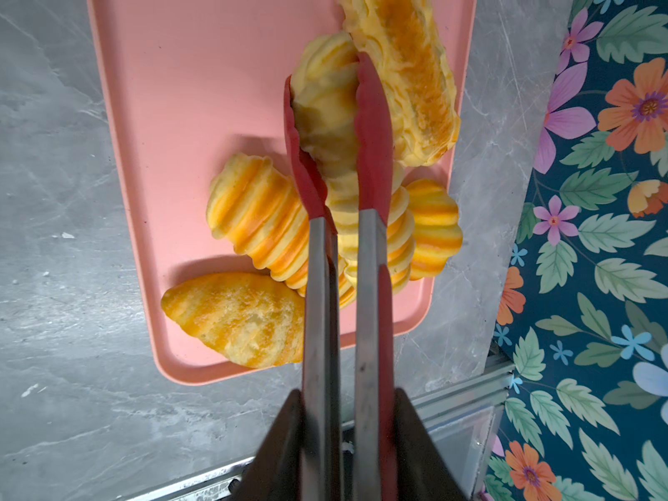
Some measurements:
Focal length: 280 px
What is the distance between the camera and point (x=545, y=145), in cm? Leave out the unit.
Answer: 38.1
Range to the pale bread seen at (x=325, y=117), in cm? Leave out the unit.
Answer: 12.4
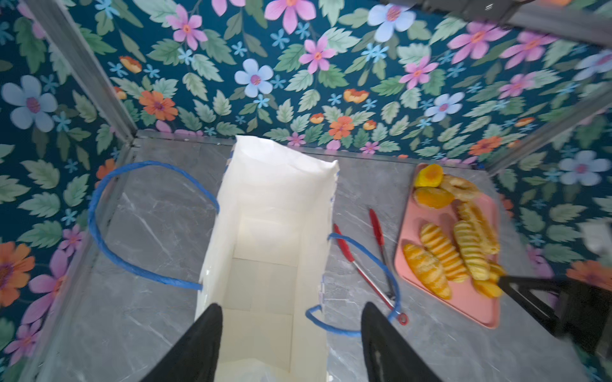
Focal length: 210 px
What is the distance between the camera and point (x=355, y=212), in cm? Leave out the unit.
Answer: 58.8
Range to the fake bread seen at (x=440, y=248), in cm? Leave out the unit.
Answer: 53.5
